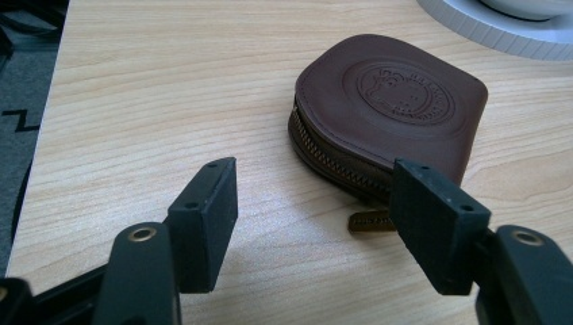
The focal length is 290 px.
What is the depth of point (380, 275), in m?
0.122
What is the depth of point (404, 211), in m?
0.090
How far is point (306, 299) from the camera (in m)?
0.113
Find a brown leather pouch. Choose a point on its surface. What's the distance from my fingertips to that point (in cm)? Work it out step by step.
Where the fingertips would meet: pixel (311, 182), depth ≈ 11.4 cm
Brown leather pouch: pixel (388, 104), depth ≈ 13.8 cm
Ahead = object depth - fingertip depth = 13.8 - 11.4 = 2.4 cm
Right of the fingertips ≈ 3.8 cm
Down from the fingertips ≈ -3.5 cm
Straight-line distance = √(ahead² + right² + down²) = √(2.4² + 3.8² + (-3.5)²) = 5.7 cm
